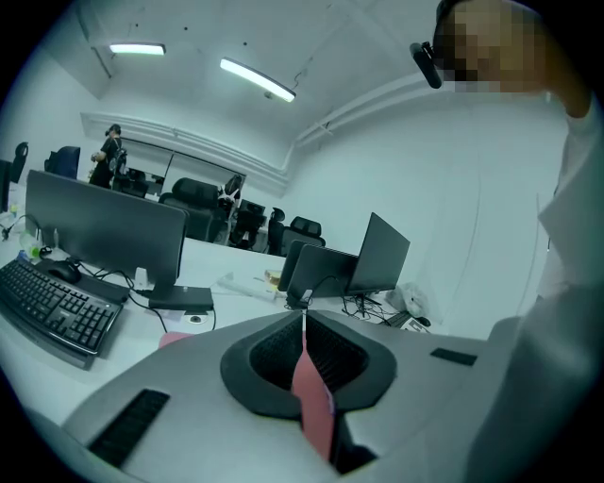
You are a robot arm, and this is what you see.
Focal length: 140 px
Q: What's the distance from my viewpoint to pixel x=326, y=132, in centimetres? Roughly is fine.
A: 215 cm
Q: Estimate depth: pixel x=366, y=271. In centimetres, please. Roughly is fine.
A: 62 cm
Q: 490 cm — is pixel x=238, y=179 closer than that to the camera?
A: Yep
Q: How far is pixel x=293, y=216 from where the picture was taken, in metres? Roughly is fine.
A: 2.87 m
